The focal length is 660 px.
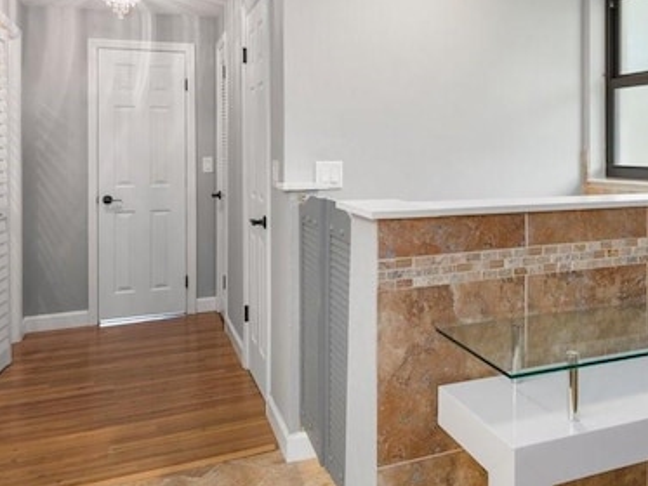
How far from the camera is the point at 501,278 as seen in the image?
1.79 m

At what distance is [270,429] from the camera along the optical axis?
3265 millimetres

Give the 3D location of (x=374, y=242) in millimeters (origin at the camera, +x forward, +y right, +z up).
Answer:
(1684, 130, 2)

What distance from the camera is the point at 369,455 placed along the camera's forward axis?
1.76 metres

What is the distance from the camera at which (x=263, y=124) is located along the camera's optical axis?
338 cm

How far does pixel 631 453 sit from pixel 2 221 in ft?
13.4

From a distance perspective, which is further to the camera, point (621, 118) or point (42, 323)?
point (42, 323)

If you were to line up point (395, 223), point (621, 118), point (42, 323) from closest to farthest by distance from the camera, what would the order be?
point (395, 223)
point (621, 118)
point (42, 323)

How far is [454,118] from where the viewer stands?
3.19 metres

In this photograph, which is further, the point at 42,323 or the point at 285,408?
the point at 42,323

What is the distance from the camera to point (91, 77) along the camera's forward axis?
5287 millimetres

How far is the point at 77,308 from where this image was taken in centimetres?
538

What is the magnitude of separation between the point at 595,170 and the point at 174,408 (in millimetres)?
2563

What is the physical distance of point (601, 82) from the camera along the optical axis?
339 centimetres

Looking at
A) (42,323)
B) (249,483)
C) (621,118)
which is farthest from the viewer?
(42,323)

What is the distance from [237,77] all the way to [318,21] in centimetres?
157

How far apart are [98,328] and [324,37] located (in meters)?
3.29

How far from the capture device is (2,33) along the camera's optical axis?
446 cm

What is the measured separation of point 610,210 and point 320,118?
4.71 feet

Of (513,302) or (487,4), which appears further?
(487,4)

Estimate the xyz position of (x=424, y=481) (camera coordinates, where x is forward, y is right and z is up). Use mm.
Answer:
(1751, 270, -637)

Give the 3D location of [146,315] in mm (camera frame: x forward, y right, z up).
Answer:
(5581, -1399, -579)

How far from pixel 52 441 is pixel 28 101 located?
287 centimetres
